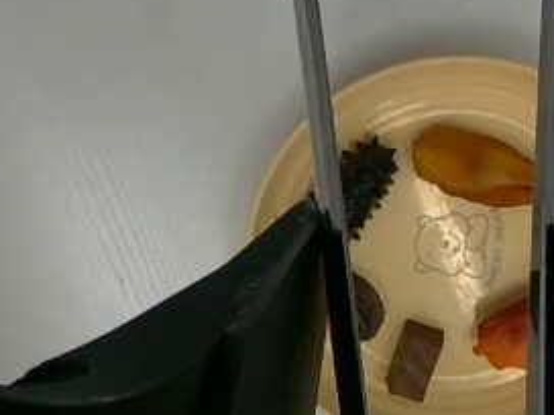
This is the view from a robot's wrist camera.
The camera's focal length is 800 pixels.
What is the depth value of the surface at (141, 342)? Use a full sentence. Answer: From where the picture was taken, the surface at (141, 342) is about 0.090 meters away.
Where along the depth axis is the surface at (47, 17), counting from the camera? Use a full sentence. Answer: Looking through the camera, the surface at (47, 17) is about 0.398 meters away.
More than 0.3 meters between the camera and the surface at (129, 208)? True or false? Answer: true
Now find how far the surface at (47, 17) is from the surface at (104, 149). Reply in plain English. Answer: Straight-line distance, the surface at (104, 149) to the surface at (47, 17): 0.068 meters.
How far off is the surface at (141, 342) from the surface at (227, 123)? Reply in plain English. Answer: Straight-line distance, the surface at (227, 123) to the surface at (141, 342): 0.313 meters.
Distance of the surface at (394, 367) from the lens? Use a full sentence. Answer: From the lens, the surface at (394, 367) is about 0.405 meters away.
What margin of depth does the surface at (227, 123) have over the surface at (212, 283)? Use a full sentence. Answer: From the viewpoint, the surface at (227, 123) is farther than the surface at (212, 283) by approximately 0.290 meters.
Let me know the depth of the surface at (104, 149). Use a full sentence. Answer: The surface at (104, 149) lies at roughly 0.412 meters from the camera.
